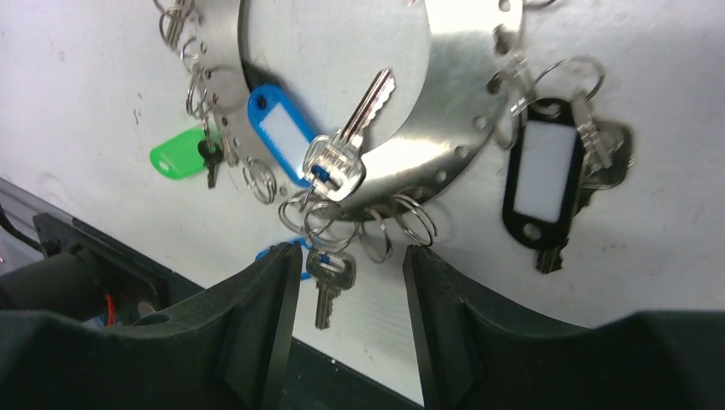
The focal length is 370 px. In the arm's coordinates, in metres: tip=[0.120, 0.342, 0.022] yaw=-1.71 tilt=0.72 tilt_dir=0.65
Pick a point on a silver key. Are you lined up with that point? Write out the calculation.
Silver key: pixel (331, 266)
Going straight down, the gripper lands at: (371, 235)
Gap right in the picture ≈ -0.019 m
Gap up in the picture ≈ -0.021 m
Picture right, in the arm's axes = (cos(yaw), sin(yaw)) = (cos(-1.71), sin(-1.71)) = (-0.139, -0.990)
Picture up, in the arm's axes = (-sin(yaw), cos(yaw)) = (0.990, -0.139)
Move = gap right * picture right + gap up * picture up = -0.019 * (-0.139, -0.990) + (-0.021) * (0.990, -0.139) = (-0.018, 0.022) m
New position = tip + move = (0.120, 0.342) + (-0.018, 0.022) = (0.102, 0.364) m
Length of the move = sqrt((-0.018)^2 + 0.022^2) = 0.028 m
Lined up (within 0.02 m)? 0.028 >= 0.02, so no
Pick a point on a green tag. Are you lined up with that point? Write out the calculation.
Green tag: pixel (177, 161)
Going straight down, the gripper lands at: (371, 235)
Gap right in the picture ≈ -0.116 m
Gap up in the picture ≈ 0.018 m
Picture right, in the arm's axes = (cos(yaw), sin(yaw)) = (cos(-1.71), sin(-1.71)) = (-0.139, -0.990)
Picture up, in the arm's axes = (-sin(yaw), cos(yaw)) = (0.990, -0.139)
Move = gap right * picture right + gap up * picture up = -0.116 * (-0.139, -0.990) + 0.018 * (0.990, -0.139) = (0.034, 0.112) m
New position = tip + move = (0.120, 0.342) + (0.034, 0.112) = (0.154, 0.454) m
Length of the move = sqrt(0.034^2 + 0.112^2) = 0.117 m
Lined up (within 0.02 m)? 0.117 >= 0.02, so no
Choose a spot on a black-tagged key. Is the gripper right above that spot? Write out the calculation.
Black-tagged key: pixel (212, 154)
Going straight down, the gripper lands at: (371, 235)
Gap right in the picture ≈ -0.093 m
Gap up in the picture ≈ 0.024 m
Picture right, in the arm's axes = (cos(yaw), sin(yaw)) = (cos(-1.71), sin(-1.71)) = (-0.139, -0.990)
Picture up, in the arm's axes = (-sin(yaw), cos(yaw)) = (0.990, -0.139)
Move = gap right * picture right + gap up * picture up = -0.093 * (-0.139, -0.990) + 0.024 * (0.990, -0.139) = (0.037, 0.089) m
New position = tip + move = (0.120, 0.342) + (0.037, 0.089) = (0.157, 0.431) m
Length of the move = sqrt(0.037^2 + 0.089^2) = 0.096 m
Lined up (within 0.02 m)? 0.096 >= 0.02, so no
